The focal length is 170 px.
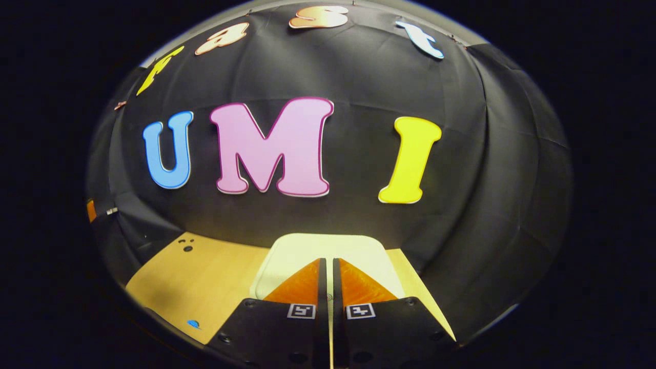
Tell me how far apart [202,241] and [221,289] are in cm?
37.2

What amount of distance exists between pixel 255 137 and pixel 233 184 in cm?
18.3

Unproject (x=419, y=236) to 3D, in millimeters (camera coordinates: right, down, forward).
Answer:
(388, 225, 596)

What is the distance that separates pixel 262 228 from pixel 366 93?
0.602m

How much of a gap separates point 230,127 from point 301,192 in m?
0.304

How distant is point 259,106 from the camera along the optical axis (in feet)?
1.163

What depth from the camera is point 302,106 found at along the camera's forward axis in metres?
0.364

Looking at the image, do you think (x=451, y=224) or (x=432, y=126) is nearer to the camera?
(x=432, y=126)

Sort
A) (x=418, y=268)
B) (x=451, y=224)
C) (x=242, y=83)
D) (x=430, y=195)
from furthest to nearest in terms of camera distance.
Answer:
(x=418, y=268) > (x=451, y=224) > (x=430, y=195) > (x=242, y=83)

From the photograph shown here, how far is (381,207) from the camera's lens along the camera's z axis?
1.684ft

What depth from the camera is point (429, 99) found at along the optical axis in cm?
35.1

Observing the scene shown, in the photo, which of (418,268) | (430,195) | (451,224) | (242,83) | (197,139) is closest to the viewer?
(242,83)

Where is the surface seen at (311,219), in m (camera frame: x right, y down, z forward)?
(-0.055, 0.113, 0.531)

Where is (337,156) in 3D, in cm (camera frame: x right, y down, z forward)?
(2.6, -10.0, 43.0)

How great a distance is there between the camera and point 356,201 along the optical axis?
0.500m

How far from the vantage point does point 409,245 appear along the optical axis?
24.52 inches

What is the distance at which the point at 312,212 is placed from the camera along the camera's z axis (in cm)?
51.5

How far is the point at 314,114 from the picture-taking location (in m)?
0.375

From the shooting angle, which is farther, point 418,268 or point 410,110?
point 418,268

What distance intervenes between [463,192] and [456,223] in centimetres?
15.8

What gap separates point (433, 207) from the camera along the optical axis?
52.5 centimetres

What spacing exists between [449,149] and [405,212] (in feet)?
0.974

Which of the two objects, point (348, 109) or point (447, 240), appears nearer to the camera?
point (348, 109)
